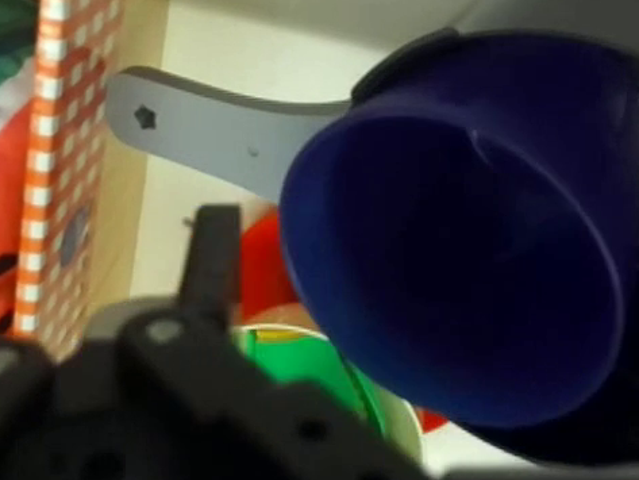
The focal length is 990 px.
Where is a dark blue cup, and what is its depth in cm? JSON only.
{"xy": [466, 188], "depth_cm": 27.4}
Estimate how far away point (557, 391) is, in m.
0.210
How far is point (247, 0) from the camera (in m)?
0.327
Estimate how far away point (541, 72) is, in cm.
20.8
